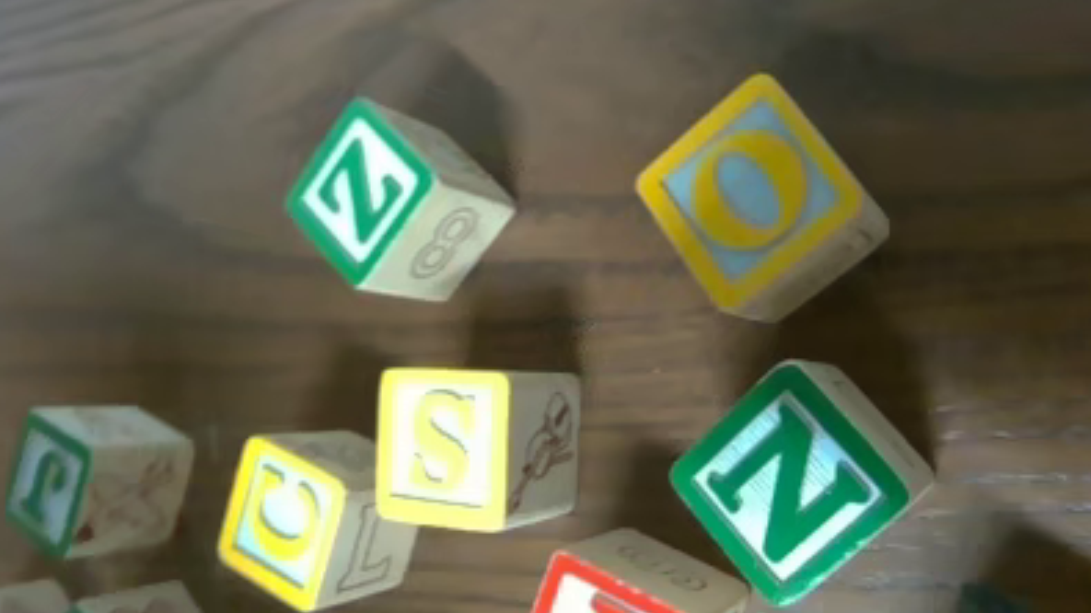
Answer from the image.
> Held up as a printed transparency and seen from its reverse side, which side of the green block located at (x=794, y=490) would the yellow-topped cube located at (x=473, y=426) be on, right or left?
right
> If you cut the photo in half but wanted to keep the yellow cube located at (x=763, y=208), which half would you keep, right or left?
right
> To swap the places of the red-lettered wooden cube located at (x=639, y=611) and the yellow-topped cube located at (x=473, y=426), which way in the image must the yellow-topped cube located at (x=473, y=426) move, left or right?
right
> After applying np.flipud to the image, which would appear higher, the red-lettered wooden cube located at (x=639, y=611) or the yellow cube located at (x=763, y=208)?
the red-lettered wooden cube
